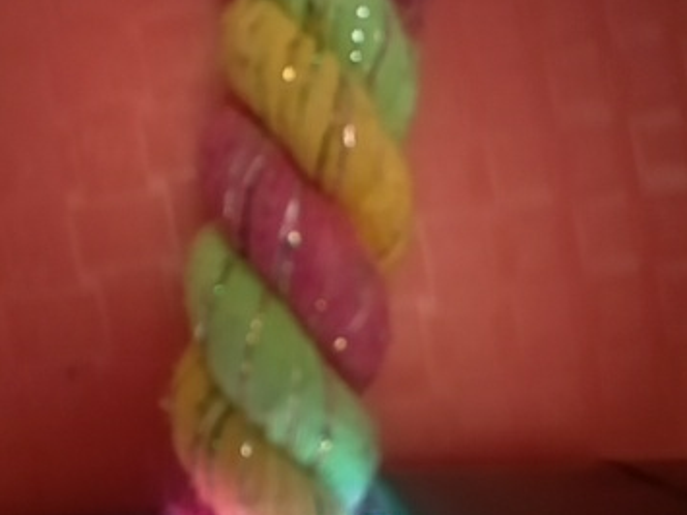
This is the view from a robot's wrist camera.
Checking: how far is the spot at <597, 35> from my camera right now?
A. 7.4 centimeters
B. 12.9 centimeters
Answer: A
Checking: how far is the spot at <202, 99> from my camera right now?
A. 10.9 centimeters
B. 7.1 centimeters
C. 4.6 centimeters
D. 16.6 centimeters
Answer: B
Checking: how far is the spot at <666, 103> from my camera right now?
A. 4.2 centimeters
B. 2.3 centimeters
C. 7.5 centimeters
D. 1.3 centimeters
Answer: C
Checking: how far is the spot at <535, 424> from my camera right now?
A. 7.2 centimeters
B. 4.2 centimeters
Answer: A
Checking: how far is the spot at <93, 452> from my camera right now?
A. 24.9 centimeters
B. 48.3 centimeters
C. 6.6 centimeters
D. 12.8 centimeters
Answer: C
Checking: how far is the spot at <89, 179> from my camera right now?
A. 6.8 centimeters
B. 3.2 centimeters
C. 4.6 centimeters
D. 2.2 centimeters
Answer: A
